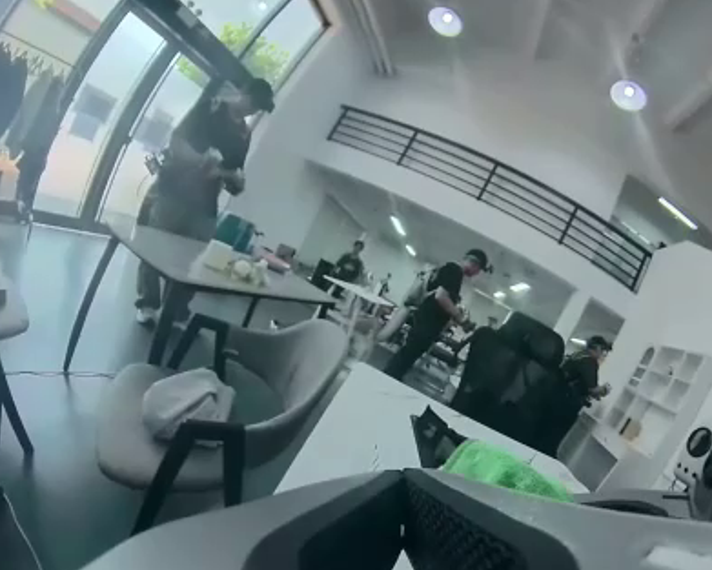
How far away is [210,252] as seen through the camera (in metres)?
0.980

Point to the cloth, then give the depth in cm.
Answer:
(510, 467), 10.3 cm

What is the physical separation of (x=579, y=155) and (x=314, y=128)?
448.9 cm

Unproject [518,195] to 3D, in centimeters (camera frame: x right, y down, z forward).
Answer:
(242.7, -146.3, 377.5)

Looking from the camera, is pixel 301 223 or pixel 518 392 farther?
pixel 301 223

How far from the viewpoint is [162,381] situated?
22.29 inches

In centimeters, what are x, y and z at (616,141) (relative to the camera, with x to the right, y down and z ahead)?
(425.8, -272.1, 331.1)

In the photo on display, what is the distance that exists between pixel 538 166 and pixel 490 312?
3.087 meters

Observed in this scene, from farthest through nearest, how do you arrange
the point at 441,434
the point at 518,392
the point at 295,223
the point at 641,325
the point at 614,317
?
1. the point at 295,223
2. the point at 614,317
3. the point at 641,325
4. the point at 518,392
5. the point at 441,434

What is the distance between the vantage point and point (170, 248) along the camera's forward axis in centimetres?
97.9

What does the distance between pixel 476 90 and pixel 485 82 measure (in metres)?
0.245

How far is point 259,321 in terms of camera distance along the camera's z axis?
116.93 inches

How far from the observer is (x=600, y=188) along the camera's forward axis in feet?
11.171

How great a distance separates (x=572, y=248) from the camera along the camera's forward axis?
343.5 cm

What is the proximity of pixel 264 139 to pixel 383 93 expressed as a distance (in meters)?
2.409

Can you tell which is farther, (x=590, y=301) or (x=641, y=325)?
(x=590, y=301)

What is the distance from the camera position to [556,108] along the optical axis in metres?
3.710

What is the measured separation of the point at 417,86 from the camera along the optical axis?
14.948 feet
